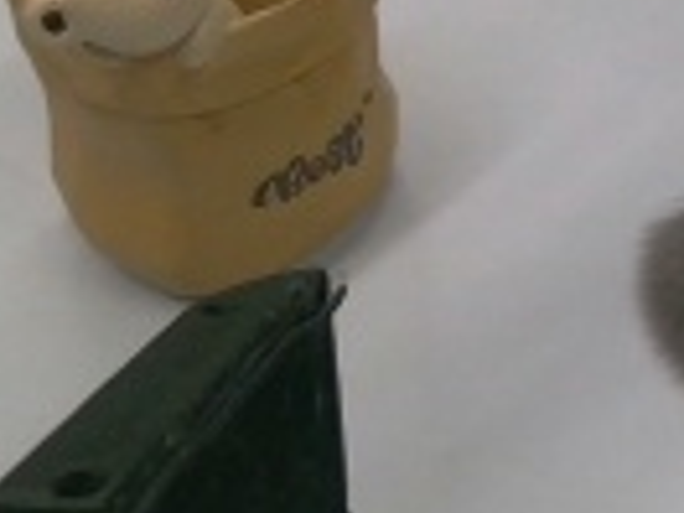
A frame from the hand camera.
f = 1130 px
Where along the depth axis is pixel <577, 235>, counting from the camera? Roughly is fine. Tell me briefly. The camera is separated from pixel <577, 235> by 0.30m.
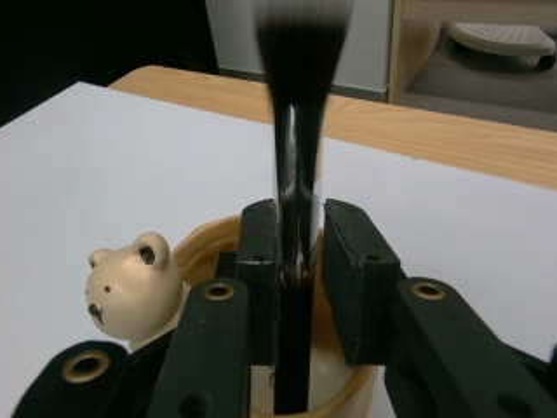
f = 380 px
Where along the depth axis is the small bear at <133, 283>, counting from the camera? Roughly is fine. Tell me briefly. The camera is separated from the small bear at <133, 283> by 0.09m.
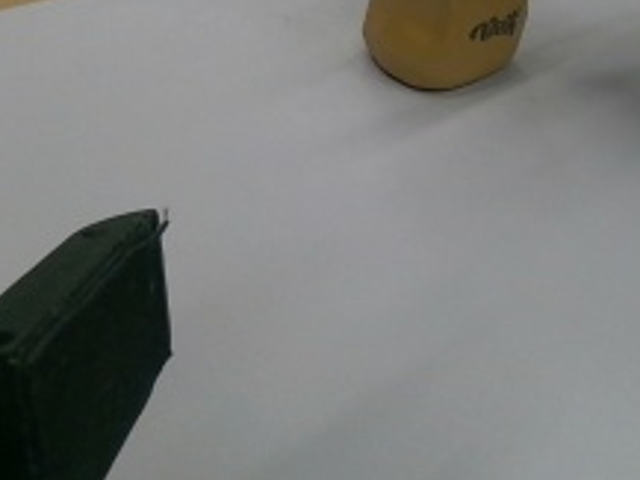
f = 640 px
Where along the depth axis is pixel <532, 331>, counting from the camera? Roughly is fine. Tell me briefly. The camera is separated from pixel <532, 331> by 0.22m.
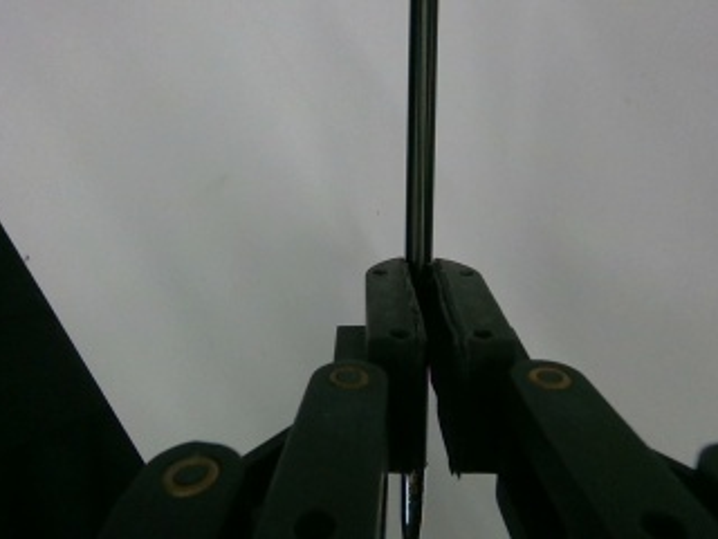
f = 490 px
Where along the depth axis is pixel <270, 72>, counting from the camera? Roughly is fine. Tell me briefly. The camera is separated from pixel <270, 72> by 0.16m.
